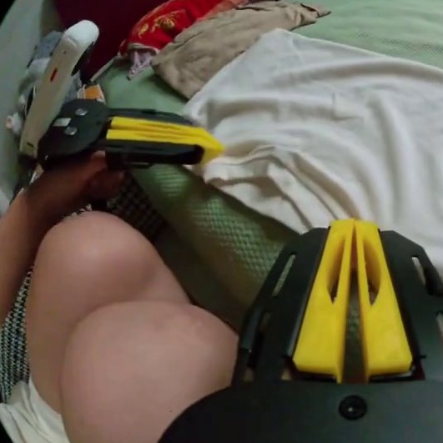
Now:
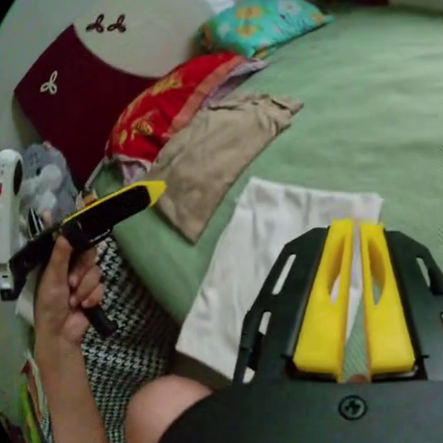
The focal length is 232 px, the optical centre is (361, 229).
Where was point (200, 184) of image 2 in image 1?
[212, 52]
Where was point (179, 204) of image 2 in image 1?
[185, 70]
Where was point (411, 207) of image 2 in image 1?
[428, 80]
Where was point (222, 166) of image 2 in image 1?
[239, 39]
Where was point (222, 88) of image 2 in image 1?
[251, 1]
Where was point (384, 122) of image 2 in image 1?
[407, 30]
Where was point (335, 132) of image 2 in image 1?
[359, 29]
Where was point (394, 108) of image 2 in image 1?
[418, 26]
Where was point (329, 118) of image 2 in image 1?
[354, 22]
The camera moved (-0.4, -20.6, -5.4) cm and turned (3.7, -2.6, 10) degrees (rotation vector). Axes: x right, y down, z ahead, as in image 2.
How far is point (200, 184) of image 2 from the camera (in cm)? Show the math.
Same point in image 1: (212, 52)
Lens distortion: too large to triangulate
Estimated depth ≈ 46.5 cm
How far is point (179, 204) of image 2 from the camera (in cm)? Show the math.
Same point in image 1: (185, 70)
Lens distortion: too large to triangulate
Estimated depth ≈ 46.6 cm
